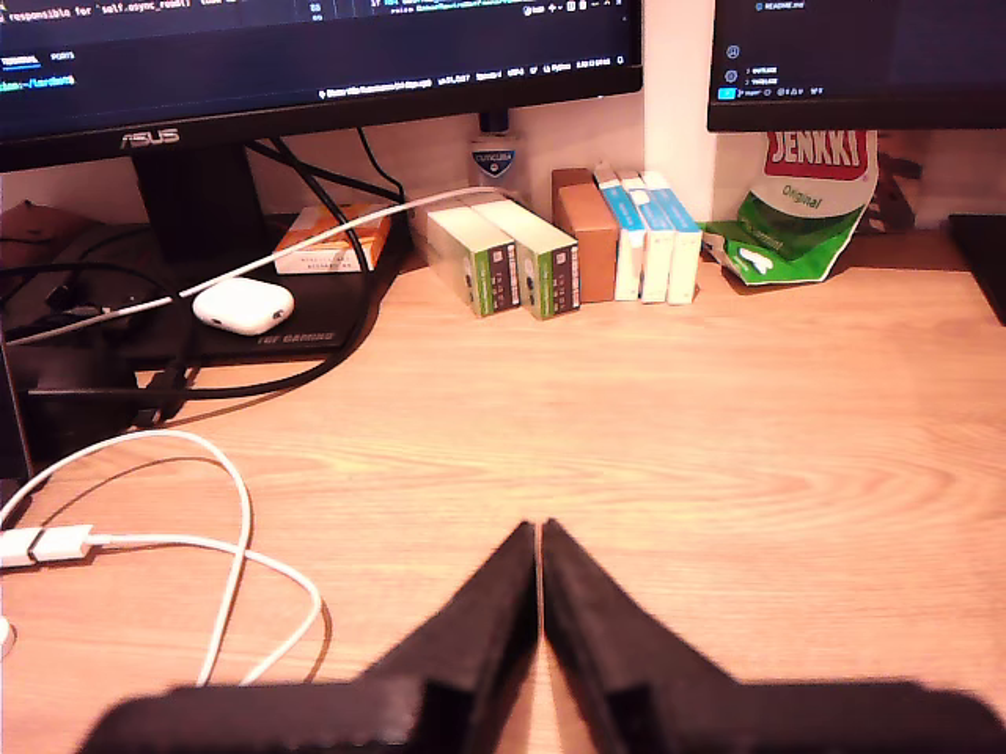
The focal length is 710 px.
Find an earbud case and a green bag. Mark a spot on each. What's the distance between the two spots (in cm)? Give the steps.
Earbud case: at (244, 303), depth ~ 46.0 cm
Green bag: at (794, 212), depth ~ 53.7 cm
Offset in the image plane ~ 39.2 cm
Depth offset = 53.7 - 46.0 = 7.7 cm
Straight-line distance = sqrt(offset in the image plane**2 + depth offset**2) = sqrt(39.2**2 + 7.7**2) = 39.9 cm
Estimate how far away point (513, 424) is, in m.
0.381
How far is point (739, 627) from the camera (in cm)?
26.0
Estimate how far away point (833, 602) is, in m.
0.266
